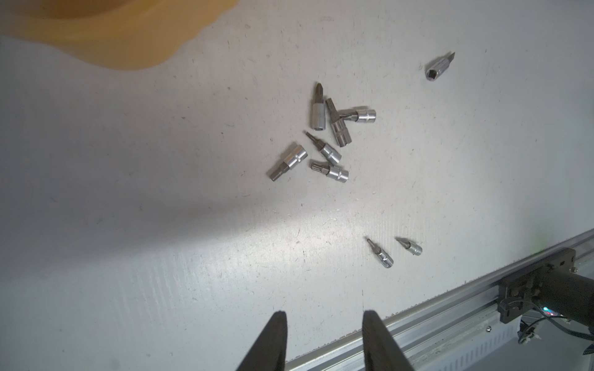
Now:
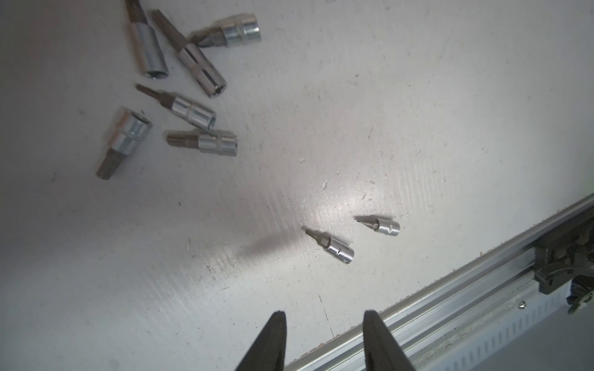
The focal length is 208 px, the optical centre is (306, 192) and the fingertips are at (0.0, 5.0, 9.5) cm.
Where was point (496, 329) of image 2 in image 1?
[471, 345]
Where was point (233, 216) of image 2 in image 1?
[328, 220]
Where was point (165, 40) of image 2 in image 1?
[328, 113]
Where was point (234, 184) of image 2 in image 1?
[334, 199]
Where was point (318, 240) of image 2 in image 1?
[373, 247]
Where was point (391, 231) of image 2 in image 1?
[417, 251]
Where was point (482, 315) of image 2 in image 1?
[462, 331]
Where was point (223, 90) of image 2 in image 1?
[347, 144]
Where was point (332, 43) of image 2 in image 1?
[404, 129]
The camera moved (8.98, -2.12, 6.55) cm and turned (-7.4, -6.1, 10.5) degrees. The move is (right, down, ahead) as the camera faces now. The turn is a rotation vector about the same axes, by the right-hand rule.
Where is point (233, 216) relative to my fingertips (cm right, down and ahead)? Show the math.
Same point in image 1: (328, 220)
Lens distortion: small
Corrected for the turn = (328, 220) rotated by (7.4, 6.1, -10.5) degrees = (353, 187)
Disparity in x = 353 - 233 = 120 px
Pixels from centre = 353 - 306 = 47 px
Depth = (focal length × move right - pixels from centre × move ahead) / disparity = (208 × 8.98 - 47 × 6.55) / 120 = (1867.84 - 307.85) / 120 = 1559.99 / 120 = 13.0 cm
Right of the camera = (x - centre x) × depth / focal length = (233 - 306) × 13.0 / 208 = -4.6 cm
Down from the camera = (y - centre y) × depth / focal length = (216 - 192) × 13.0 / 208 = 1.5 cm
Offset = (right, down, depth) - fingertips = (-4.6, 1.5, 13.0) - (0.0, 5.0, 9.5) = (-4.6, -3.5, 3.5) cm
Would the fingertips close on that exact spot? no
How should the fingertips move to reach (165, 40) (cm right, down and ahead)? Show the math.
Same point in image 1: (328, 113)
Lens distortion: small
Corrected for the turn = (328, 113) rotated by (7.4, 6.1, -10.5) degrees = (334, 74)
Disparity in x = 334 - 165 = 169 px
Pixels from centre = 334 - 306 = 28 px
Depth = (focal length × move right - pixels from centre × move ahead) / disparity = (208 × 8.98 - 28 × 6.55) / 169 = (1867.84 - 183.4) / 169 = 1684.44 / 169 = 10.0 cm
Right of the camera ≈ -6.8 cm
Down from the camera ≈ -6.8 cm
Offset = (right, down, depth) - fingertips = (-6.8, -6.8, 10.0) - (0.0, 5.0, 9.5) = (-6.8, -11.8, 0.5) cm
Would the fingertips close on that exact spot? no
